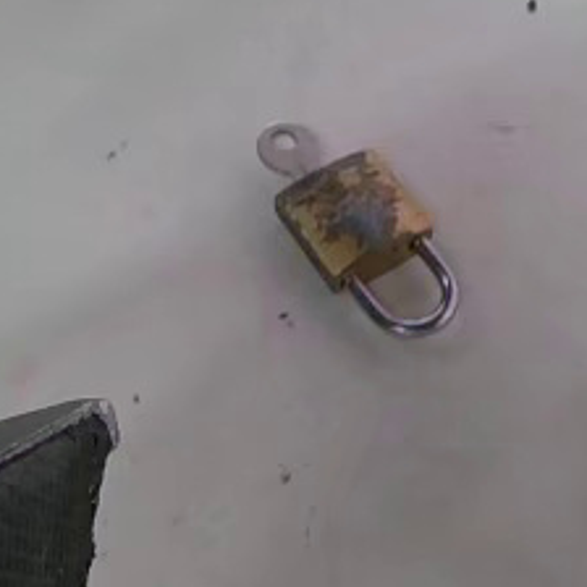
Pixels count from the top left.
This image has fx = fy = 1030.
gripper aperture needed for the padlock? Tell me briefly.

Looks like 0.023 metres.

